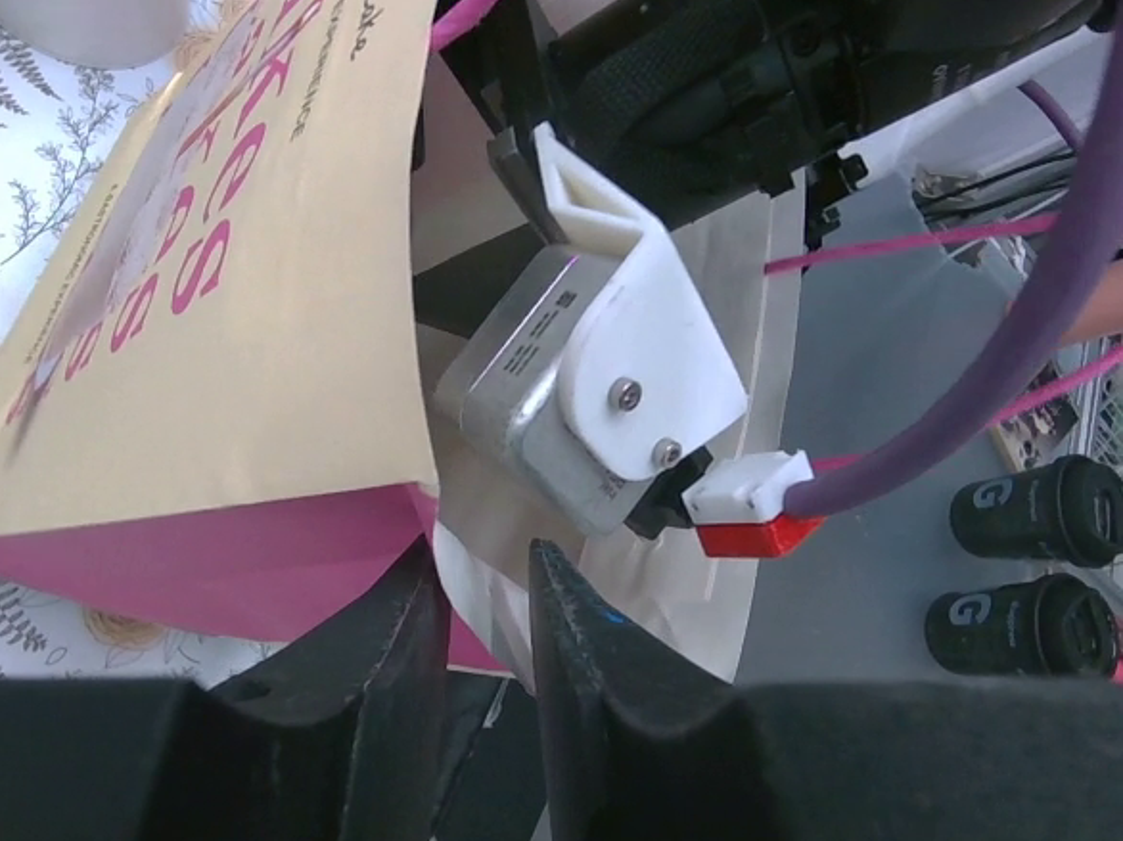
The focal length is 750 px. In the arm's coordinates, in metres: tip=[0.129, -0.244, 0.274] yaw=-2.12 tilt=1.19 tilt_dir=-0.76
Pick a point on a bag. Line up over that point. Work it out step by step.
Bag: at (188, 449)
Where the gripper would land: (246, 613)
Gap right in the image ~ -0.057 m
Gap up in the image ~ 0.014 m
Image right, in the arm's axes = (cos(yaw), sin(yaw)) = (cos(-2.12), sin(-2.12)) = (-0.522, -0.853)
Image up, in the arm's axes = (-sin(yaw), cos(yaw)) = (0.853, -0.522)
Move = gap right * image right + gap up * image up = -0.057 * (-0.522, -0.853) + 0.014 * (0.853, -0.522) = (0.042, 0.041) m
Target = tip + move = (0.129, -0.244) + (0.042, 0.041) = (0.171, -0.203) m
Distance to move = sqrt(0.042**2 + 0.041**2) = 0.059 m
Lined up already (within 0.02 m)? 0.059 >= 0.02, so no
